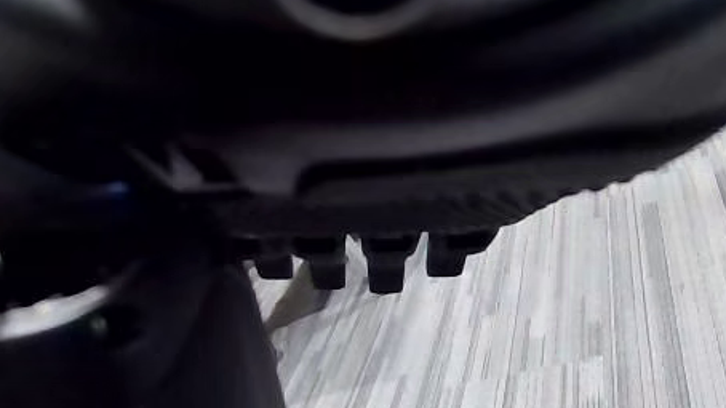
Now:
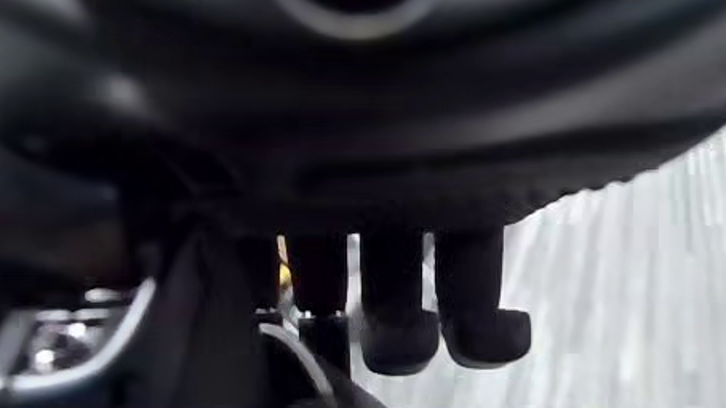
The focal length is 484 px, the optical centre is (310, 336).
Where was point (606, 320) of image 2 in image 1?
[520, 282]
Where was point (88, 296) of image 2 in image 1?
moved
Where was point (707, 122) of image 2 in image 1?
on the gripper
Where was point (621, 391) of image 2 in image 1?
[531, 346]
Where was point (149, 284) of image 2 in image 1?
moved
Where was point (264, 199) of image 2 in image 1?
on the gripper
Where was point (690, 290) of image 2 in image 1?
[594, 250]
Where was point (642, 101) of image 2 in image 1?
on the gripper
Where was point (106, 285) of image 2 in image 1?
moved
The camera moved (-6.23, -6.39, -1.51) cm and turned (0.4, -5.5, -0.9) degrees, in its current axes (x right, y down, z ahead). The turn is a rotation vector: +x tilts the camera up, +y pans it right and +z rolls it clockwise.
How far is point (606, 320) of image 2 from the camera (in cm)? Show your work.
Match in image 1: (520, 282)
Lens distortion: small
Corrected for the turn = (520, 282) rotated by (-0.4, 5.5, 0.9) degrees = (578, 287)
Disparity in y = 287 - 320 = -33 px
Pixels from centre = 287 - 336 = -49 px
Depth = (focal length · move down - pixels from centre · move ahead) / disparity = (484 · (-6.39) - (-49) · (-1.51)) / (-33) = (-3092.76 - 73.99) / (-33) = -3166.75 / (-33) = 96.0 cm
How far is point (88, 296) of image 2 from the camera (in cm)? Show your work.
Match in image 1: it moved, so can't triangulate
Depth ≈ 5.5 cm
